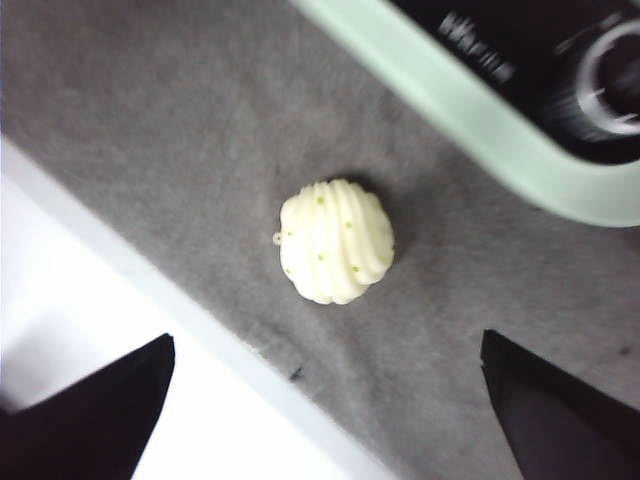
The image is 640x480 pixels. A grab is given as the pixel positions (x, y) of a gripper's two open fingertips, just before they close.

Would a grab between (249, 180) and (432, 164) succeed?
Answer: No

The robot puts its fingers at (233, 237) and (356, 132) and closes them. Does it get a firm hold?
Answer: No

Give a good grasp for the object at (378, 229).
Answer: [[259, 262], [422, 225]]

